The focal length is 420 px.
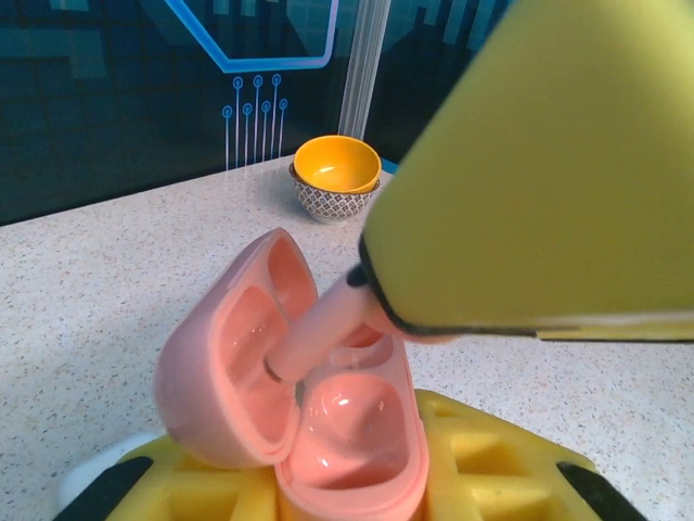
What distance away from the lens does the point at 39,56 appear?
0.408m

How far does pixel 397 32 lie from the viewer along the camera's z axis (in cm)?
71.3

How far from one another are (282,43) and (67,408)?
0.549 meters

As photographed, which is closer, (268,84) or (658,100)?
(658,100)

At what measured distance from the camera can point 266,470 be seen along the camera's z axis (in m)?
0.059

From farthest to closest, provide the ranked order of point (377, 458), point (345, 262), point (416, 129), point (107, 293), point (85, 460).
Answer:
1. point (416, 129)
2. point (345, 262)
3. point (107, 293)
4. point (85, 460)
5. point (377, 458)

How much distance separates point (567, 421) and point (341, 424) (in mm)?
366

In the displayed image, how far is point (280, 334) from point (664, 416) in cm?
44.9

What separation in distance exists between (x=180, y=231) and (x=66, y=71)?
19.7 centimetres

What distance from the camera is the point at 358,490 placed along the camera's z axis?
0.054 metres

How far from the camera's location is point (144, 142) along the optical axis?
20.91 inches

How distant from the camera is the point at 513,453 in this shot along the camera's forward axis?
0.064 meters

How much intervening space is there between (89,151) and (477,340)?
0.480 m

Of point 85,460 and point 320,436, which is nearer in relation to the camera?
point 320,436

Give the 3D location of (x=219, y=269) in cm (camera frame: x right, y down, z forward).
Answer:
(-13.5, 1.0, 44.7)

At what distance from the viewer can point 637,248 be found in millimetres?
32

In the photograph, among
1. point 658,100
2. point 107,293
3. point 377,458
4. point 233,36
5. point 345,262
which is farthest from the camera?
point 233,36

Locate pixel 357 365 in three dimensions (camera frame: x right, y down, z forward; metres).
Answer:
(0.002, 0.020, 0.080)

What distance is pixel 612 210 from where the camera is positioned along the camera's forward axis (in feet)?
0.108

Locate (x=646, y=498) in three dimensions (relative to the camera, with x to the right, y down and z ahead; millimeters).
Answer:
(223, 178, 311)

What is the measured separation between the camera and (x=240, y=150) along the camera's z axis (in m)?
0.657

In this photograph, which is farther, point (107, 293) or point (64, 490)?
point (107, 293)

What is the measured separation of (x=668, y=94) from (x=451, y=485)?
0.049m
